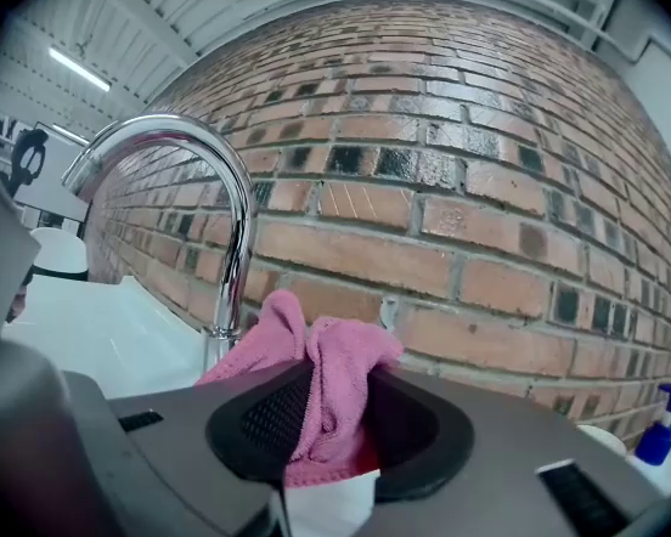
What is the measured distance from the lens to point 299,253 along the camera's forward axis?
21.9 cm

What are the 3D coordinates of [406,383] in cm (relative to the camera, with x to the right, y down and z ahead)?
(3.3, 5.4, 7.4)

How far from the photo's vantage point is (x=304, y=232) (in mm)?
222

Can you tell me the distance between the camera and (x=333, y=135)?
0.768 ft

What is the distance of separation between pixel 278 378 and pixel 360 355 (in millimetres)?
44

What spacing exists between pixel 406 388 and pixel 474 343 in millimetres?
139

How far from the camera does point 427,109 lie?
0.659ft

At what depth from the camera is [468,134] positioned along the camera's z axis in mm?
180

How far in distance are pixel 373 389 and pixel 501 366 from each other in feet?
0.546

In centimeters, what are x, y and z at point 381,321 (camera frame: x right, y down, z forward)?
(4.7, 5.5, 18.2)

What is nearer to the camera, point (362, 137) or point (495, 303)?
point (495, 303)

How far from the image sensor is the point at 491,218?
163 millimetres

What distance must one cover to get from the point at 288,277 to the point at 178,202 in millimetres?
353

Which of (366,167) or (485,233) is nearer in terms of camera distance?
(485,233)

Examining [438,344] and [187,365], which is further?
[187,365]

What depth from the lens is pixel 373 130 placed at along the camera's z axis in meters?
0.218

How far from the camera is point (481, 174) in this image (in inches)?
6.73

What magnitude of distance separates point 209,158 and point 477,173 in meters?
0.271

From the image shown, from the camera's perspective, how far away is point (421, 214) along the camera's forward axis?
18.6 centimetres

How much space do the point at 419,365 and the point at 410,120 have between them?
309 millimetres

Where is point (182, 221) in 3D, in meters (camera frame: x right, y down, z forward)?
(-0.308, -0.096, 0.307)
